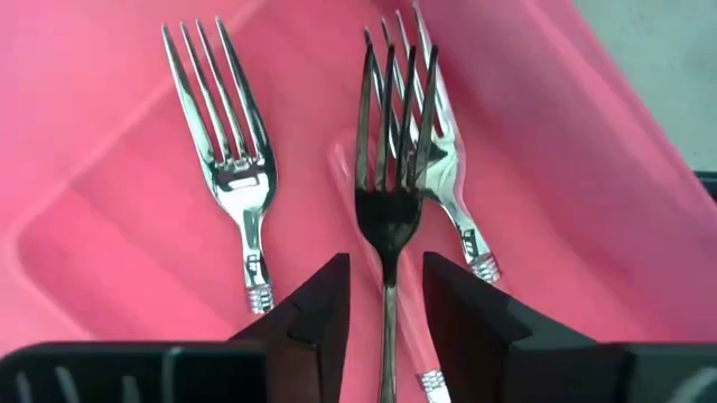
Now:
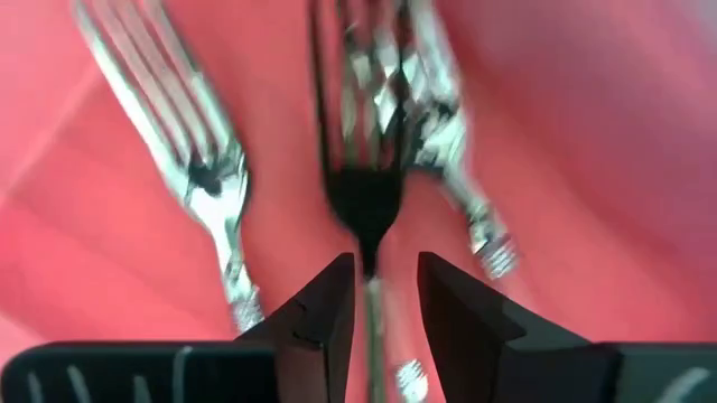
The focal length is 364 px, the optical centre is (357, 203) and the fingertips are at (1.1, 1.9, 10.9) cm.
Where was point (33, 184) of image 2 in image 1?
[91, 178]
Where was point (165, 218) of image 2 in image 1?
[201, 212]
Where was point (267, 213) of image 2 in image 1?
[288, 214]
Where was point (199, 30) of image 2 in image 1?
[253, 61]
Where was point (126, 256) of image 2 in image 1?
[161, 244]
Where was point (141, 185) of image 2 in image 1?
[186, 183]
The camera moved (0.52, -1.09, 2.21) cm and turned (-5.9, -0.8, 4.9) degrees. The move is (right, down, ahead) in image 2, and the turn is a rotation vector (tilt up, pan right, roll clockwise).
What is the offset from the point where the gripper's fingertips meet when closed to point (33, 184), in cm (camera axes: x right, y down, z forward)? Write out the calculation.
In image 1: (91, 178)
Lens distortion: small
Without the rotation = (91, 178) rotated by (5.9, 0.8, -4.9) degrees = (94, 163)
Parallax in x = 94 - 33 = 61 px
Pixels from centre = 94 - 357 = -263 px
Depth = (focal length * move right - pixels from centre * move ahead) / parallax = (364 * 0.52 - (-263) * 2.21) / 61 = (189.28 - (-581.23)) / 61 = 770.51 / 61 = 12.6 cm
Right of the camera ~ -11.4 cm
Down from the camera ~ -0.7 cm
Offset = (right, down, depth) - fingertips = (-11.4, -0.7, 12.6) - (1.1, 1.9, 10.9) = (-12.5, -2.6, 1.7) cm
Between the fingers? no
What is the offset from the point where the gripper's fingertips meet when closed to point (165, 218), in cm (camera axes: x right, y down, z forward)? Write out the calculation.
In image 1: (201, 212)
Lens distortion: small
Without the rotation = (201, 212) rotated by (5.9, 0.8, -4.9) degrees = (207, 188)
Parallax in x = 207 - 165 = 42 px
Pixels from centre = 207 - 357 = -150 px
Depth = (focal length * move right - pixels from centre * move ahead) / parallax = (364 * 0.52 - (-150) * 2.21) / 42 = (189.28 - (-331.5)) / 42 = 520.78 / 42 = 12.4 cm
Right of the camera = (x - centre x) * depth / focal length = (165 - 357) * 12.4 / 364 = -6.5 cm
Down from the camera = (y - centre y) * depth / focal length = (218 - 203) * 12.4 / 364 = 0.5 cm
Offset = (right, down, depth) - fingertips = (-6.5, 0.5, 12.4) - (1.1, 1.9, 10.9) = (-7.6, -1.4, 1.5) cm
Between the fingers? no
